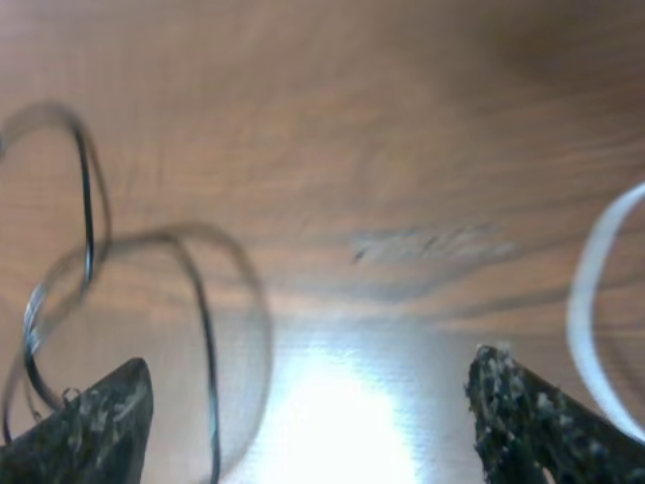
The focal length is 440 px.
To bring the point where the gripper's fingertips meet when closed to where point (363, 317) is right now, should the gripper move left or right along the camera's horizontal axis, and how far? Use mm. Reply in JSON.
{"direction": "right", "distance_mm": 28}

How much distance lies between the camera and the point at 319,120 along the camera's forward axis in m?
0.254

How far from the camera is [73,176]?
1.007 feet

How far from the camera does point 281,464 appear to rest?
0.886ft

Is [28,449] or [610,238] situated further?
[610,238]

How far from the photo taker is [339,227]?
0.253 m

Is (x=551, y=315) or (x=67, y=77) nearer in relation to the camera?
(x=551, y=315)

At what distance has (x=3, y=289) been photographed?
332 millimetres

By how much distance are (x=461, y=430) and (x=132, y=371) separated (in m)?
0.204

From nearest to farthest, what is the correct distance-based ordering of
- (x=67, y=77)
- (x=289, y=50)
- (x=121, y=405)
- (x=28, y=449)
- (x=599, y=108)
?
(x=28, y=449), (x=121, y=405), (x=599, y=108), (x=289, y=50), (x=67, y=77)

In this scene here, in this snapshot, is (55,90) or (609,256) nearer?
(609,256)

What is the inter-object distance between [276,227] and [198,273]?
63 millimetres

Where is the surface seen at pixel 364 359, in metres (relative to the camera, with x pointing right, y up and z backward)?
(0.024, -0.067, -0.252)

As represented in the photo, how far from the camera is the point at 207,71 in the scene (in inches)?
10.73

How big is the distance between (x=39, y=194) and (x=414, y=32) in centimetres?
28.5

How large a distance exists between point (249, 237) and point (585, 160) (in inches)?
7.28

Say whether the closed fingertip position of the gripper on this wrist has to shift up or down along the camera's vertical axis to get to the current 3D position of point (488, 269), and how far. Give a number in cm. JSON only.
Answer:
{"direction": "up", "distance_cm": 2.0}

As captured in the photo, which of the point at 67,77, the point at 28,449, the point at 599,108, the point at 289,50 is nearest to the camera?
the point at 28,449

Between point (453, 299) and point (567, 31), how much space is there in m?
0.144

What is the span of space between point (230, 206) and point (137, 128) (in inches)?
3.48

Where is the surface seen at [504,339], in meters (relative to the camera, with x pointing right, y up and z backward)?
(0.094, -0.051, -0.231)

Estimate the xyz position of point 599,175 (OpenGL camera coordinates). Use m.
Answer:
(0.134, 0.032, -0.215)

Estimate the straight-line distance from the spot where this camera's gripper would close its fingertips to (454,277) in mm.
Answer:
161

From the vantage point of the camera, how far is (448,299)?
238 millimetres

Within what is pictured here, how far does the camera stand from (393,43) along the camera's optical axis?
9.45 inches

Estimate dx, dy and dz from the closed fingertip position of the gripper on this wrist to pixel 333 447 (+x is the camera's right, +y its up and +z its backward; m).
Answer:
(0.011, -0.088, -0.165)

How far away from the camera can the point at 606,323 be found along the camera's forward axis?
0.217 m
